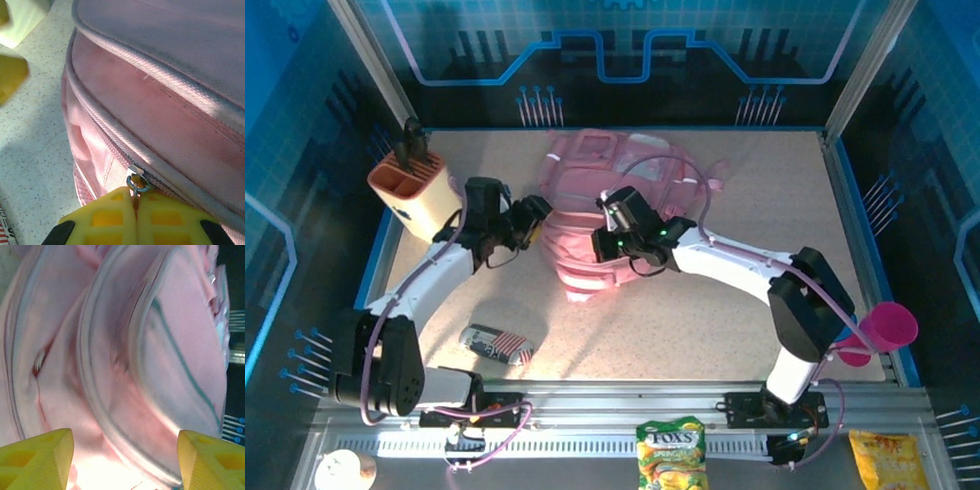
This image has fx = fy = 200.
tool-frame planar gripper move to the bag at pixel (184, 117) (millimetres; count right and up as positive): [20, 37]
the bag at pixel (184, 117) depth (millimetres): 86
